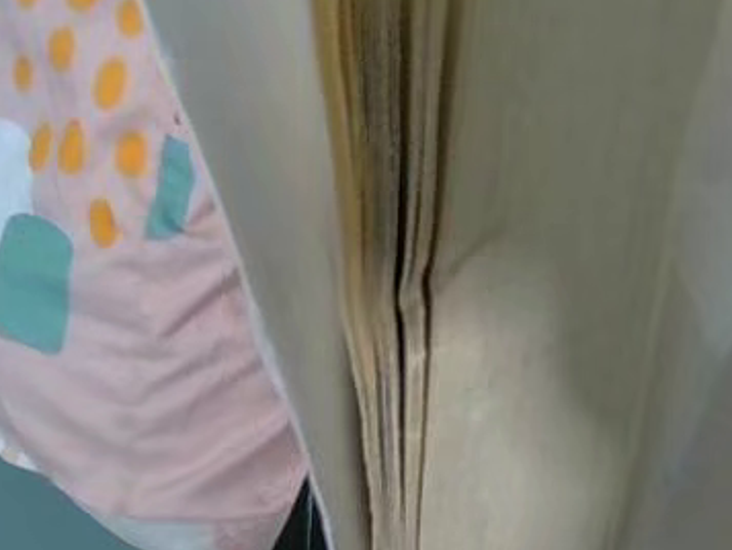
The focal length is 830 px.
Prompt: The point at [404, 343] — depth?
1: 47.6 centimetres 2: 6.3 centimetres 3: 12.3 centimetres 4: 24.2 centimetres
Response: 2: 6.3 centimetres

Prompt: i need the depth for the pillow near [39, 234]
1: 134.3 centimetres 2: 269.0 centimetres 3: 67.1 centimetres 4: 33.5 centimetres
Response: 4: 33.5 centimetres

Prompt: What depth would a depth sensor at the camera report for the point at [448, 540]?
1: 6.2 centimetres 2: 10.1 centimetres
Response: 1: 6.2 centimetres

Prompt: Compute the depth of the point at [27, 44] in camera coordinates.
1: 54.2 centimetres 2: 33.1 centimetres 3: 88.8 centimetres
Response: 2: 33.1 centimetres

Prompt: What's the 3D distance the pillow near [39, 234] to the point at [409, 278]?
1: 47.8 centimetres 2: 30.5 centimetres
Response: 2: 30.5 centimetres

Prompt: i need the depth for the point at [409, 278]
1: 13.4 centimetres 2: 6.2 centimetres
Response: 2: 6.2 centimetres

